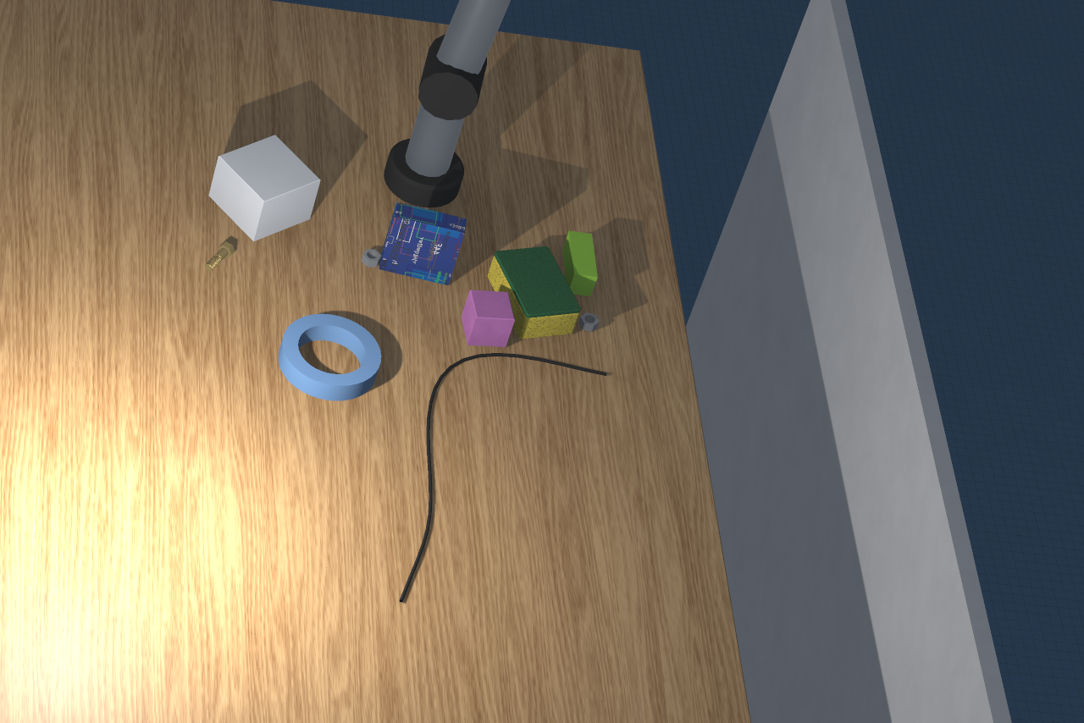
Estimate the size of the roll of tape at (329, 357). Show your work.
Physical size ~ 11.0 cm
Endpoints: (282, 341), (377, 373)
Size in pixels = sqrt((377 - 282)**2 + (373 - 341)**2) = 100 px
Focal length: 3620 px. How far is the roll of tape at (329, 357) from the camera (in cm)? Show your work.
Distance = focal length * physical size / size in pixels = 3620 * 11.0 / 100 = 398.2 cm
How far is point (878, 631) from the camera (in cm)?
401.4
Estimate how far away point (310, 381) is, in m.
3.954
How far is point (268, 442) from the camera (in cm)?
390.1
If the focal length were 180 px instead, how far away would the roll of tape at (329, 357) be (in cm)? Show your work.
Distance = focal length * physical size / size in pixels = 180 * 11.0 / 100 = 19.8 cm
